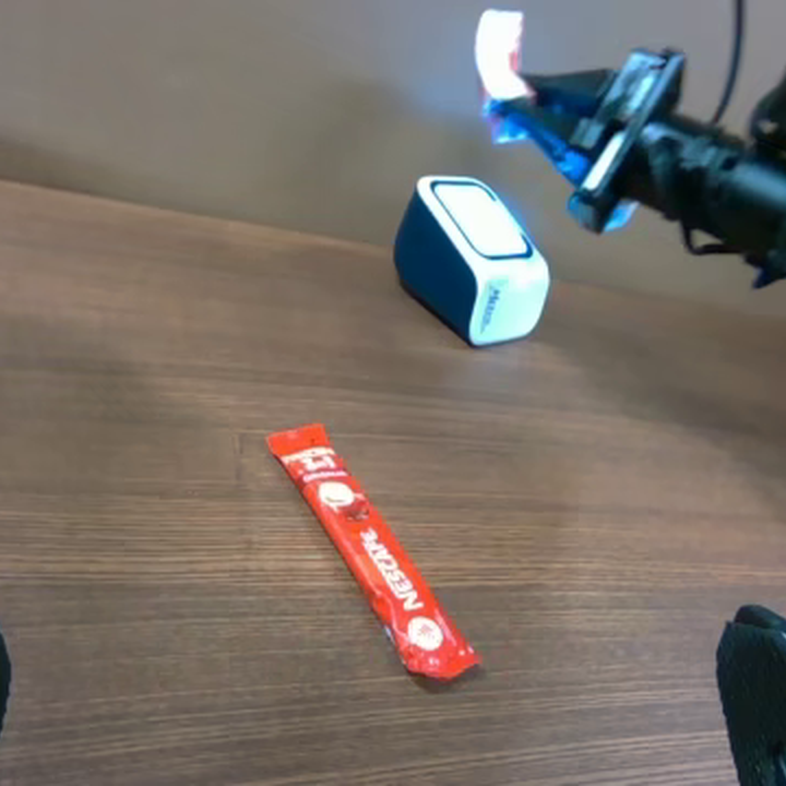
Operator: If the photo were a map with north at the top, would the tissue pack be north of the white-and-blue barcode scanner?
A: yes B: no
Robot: A
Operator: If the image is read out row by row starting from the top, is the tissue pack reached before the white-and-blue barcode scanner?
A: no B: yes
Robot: B
